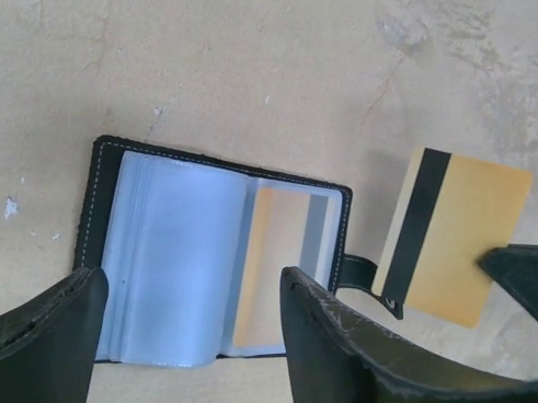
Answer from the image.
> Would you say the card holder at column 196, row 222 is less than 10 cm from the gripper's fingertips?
Yes
